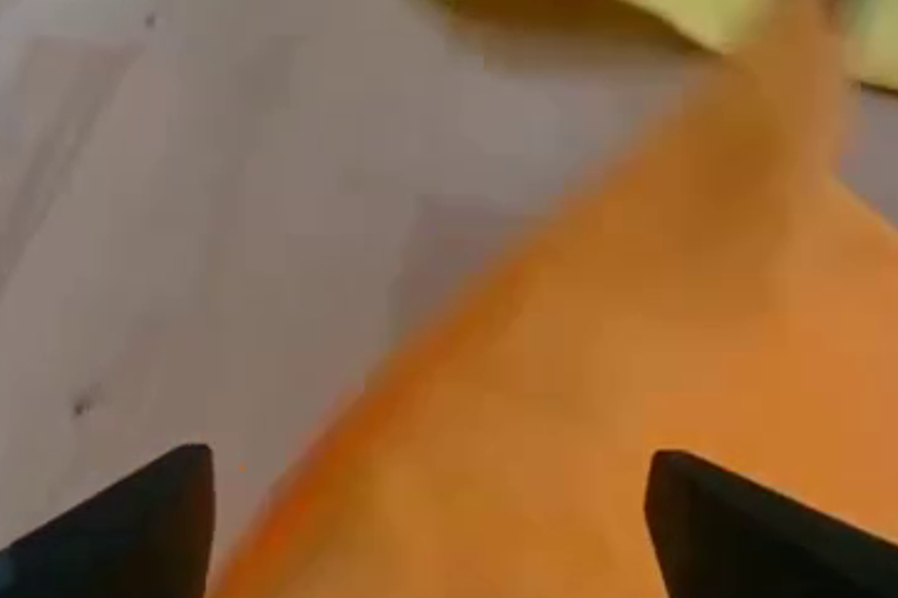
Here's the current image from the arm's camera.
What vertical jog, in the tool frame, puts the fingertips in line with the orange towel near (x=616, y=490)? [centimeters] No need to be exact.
down by 3 cm

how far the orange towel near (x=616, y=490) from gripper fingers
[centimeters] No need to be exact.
8 cm

